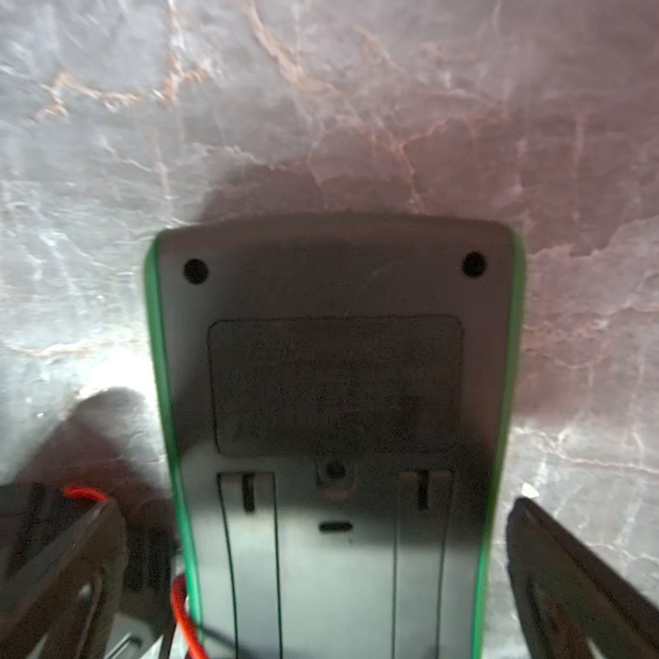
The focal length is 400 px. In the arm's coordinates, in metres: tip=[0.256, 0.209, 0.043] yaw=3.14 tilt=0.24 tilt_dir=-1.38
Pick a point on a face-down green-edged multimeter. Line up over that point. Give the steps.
Face-down green-edged multimeter: pixel (334, 352)
Where the gripper would land: (312, 515)
Gap right in the image ≈ 0.005 m
Gap up in the image ≈ 0.039 m
Image right, in the arm's axes = (cos(yaw), sin(yaw)) = (cos(3.14), sin(3.14)) = (-1.000, 0.002)
Image up, in the arm's axes = (-sin(yaw), cos(yaw)) = (-0.002, -1.000)
Move = gap right × image right + gap up × image up = 0.005 × (-1.000, 0.002) + 0.039 × (-0.002, -1.000) = (-0.005, -0.039) m
Goal = tip + move = (0.256, 0.209) + (-0.005, -0.039) = (0.251, 0.170) m
Distance to move = √((-0.005)² + (-0.039)²) = 0.039 m
Lined up to begin with (within 0.02 m)? 0.039 ≥ 0.02, so no
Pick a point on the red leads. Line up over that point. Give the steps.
Red leads: pixel (182, 604)
Where the gripper would land: (312, 515)
Gap right in the image ≈ -0.035 m
Gap up in the image ≈ -0.030 m
Image right, in the arm's axes = (cos(yaw), sin(yaw)) = (cos(3.14), sin(3.14)) = (-1.000, 0.002)
Image up, in the arm's axes = (-sin(yaw), cos(yaw)) = (-0.002, -1.000)
Move = gap right × image right + gap up × image up = -0.035 × (-1.000, 0.002) + (-0.030) × (-0.002, -1.000) = (0.035, 0.030) m
Goal = tip + move = (0.256, 0.209) + (0.035, 0.030) = (0.291, 0.239) m
Distance to move = √(0.035² + 0.030²) = 0.046 m
Lined up to begin with (within 0.02 m)? 0.046 ≥ 0.02, so no
